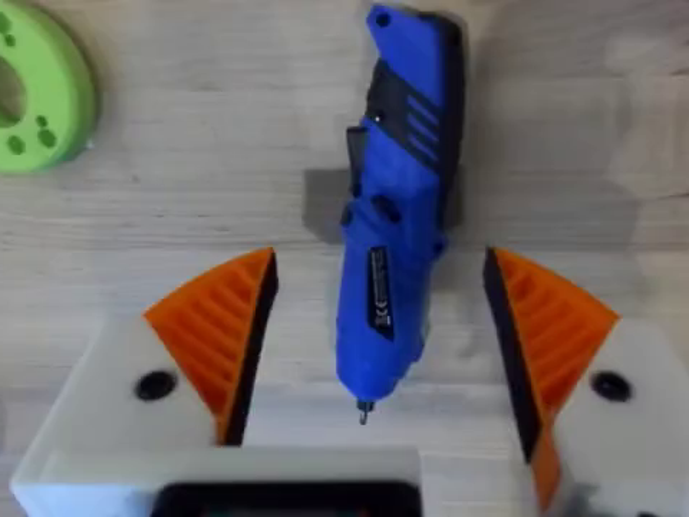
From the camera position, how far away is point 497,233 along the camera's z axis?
11.26 inches

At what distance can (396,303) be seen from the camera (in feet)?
0.866

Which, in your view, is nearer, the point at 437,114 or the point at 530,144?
the point at 437,114

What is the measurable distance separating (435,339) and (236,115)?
0.172 metres

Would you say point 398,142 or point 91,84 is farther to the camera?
point 91,84

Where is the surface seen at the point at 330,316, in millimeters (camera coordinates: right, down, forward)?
(-8, 35, 321)

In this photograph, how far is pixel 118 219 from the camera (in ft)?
1.043

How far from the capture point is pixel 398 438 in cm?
34.6

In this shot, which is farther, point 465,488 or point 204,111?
point 465,488

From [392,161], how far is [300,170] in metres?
0.066

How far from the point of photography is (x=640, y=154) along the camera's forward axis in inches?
10.22

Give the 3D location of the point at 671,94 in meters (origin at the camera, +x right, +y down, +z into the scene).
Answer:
(0.161, -0.081, 0.248)

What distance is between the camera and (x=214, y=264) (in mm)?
319

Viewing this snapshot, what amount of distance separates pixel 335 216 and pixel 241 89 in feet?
0.273

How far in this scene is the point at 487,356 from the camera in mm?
314

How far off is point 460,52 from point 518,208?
9.2cm

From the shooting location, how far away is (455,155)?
248mm

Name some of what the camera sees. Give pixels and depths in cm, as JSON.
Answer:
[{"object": "screwdriver", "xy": [392, 216], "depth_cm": 25.0}]
